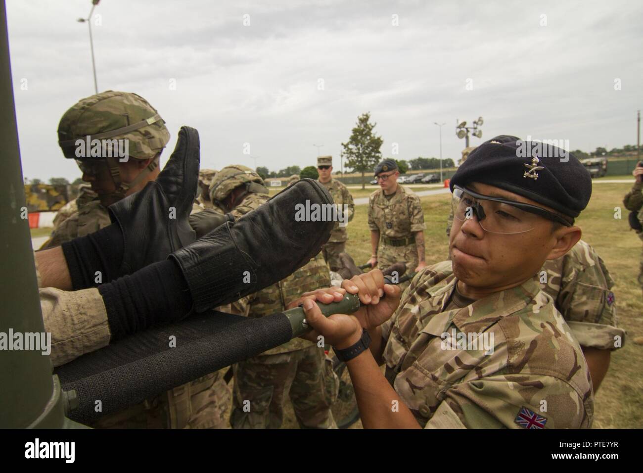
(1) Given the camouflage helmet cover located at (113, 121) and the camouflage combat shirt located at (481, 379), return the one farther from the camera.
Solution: Farther: the camouflage helmet cover
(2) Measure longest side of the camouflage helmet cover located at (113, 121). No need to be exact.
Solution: Looks like 266 mm.
